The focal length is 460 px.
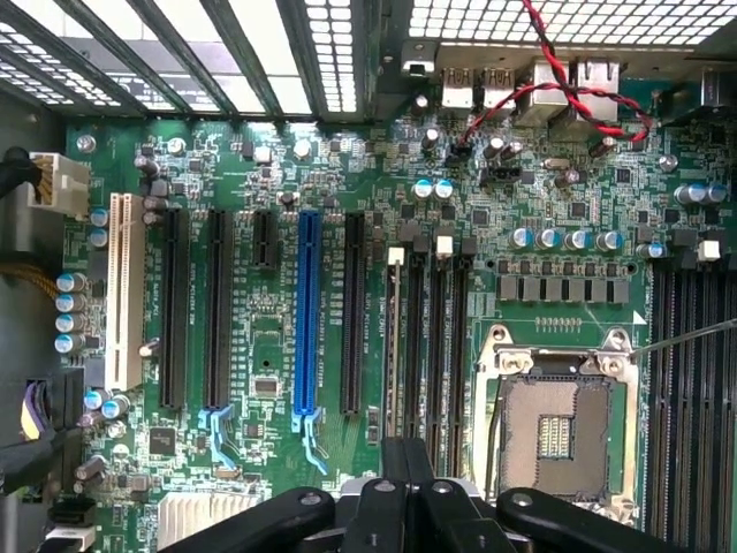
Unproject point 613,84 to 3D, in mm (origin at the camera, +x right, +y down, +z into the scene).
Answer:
(99, -79, 181)

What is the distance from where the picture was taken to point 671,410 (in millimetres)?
211

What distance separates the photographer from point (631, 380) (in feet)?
0.689

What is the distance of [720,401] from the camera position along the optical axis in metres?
0.211

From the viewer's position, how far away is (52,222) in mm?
206

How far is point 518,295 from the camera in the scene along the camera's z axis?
0.687ft

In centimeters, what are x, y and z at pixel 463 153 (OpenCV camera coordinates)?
(4.1, -5.5, 19.5)

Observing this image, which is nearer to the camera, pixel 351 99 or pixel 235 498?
pixel 351 99

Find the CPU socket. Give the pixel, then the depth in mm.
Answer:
(557,429), 211 mm

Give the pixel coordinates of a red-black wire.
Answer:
[553, 82]

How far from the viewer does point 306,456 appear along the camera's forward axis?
19.5cm

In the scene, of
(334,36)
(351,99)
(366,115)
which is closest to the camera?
(334,36)

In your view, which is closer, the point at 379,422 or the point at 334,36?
the point at 334,36

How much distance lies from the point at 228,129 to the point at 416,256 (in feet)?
0.346

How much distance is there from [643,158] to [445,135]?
0.094 metres

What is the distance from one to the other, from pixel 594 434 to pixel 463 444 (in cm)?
6.2

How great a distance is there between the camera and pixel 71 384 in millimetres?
200

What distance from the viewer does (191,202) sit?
210 millimetres
